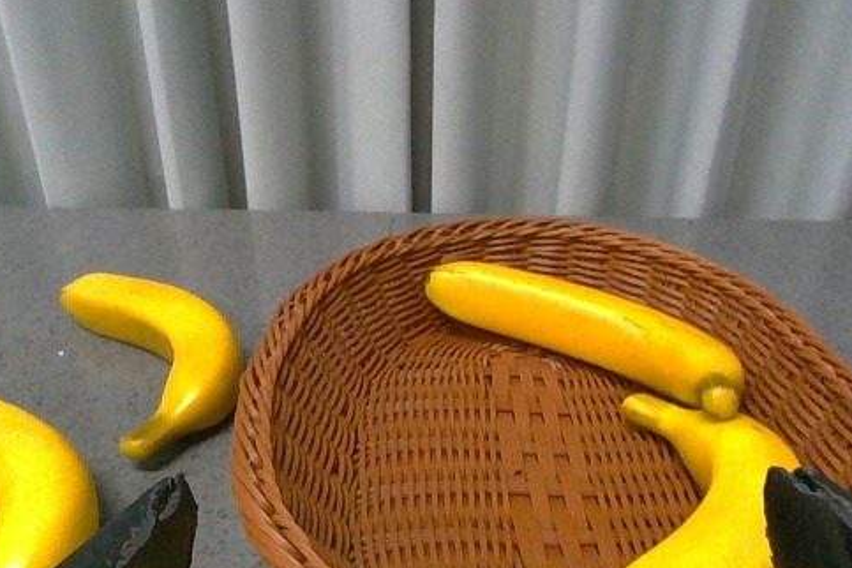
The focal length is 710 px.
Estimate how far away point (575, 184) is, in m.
0.66
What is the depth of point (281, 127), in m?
0.64
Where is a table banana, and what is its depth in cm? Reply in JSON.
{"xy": [586, 323], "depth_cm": 38.3}
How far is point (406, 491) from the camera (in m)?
0.32
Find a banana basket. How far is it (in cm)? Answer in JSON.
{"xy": [445, 478], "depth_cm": 32.3}
